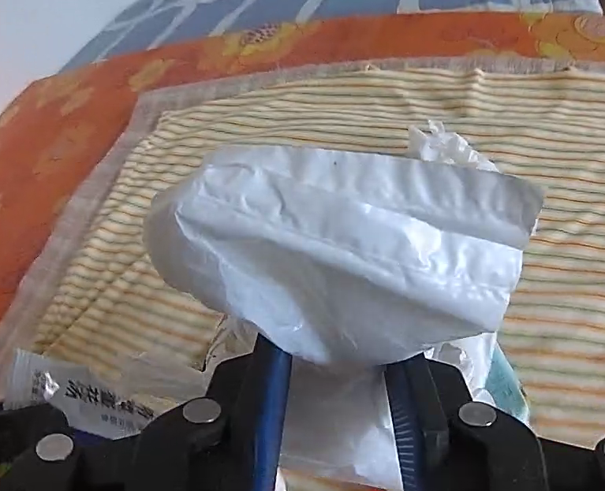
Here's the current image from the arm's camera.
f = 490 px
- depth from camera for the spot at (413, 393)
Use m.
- 0.087 m
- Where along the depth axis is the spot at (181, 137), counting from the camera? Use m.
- 0.432 m
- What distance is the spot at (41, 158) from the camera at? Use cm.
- 57.7 cm
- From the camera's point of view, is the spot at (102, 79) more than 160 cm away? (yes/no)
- no
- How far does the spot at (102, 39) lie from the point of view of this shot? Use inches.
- 35.9 in
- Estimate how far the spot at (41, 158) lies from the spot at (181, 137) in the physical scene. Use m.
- 0.279 m
